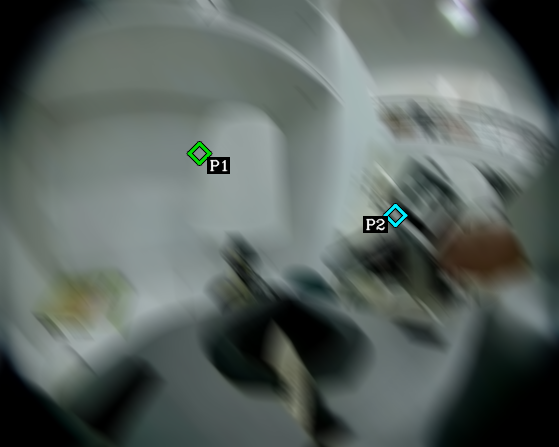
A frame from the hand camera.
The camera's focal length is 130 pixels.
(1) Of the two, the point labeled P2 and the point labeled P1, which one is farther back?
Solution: point labeled P1
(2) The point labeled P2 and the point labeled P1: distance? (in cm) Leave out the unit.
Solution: 43.0
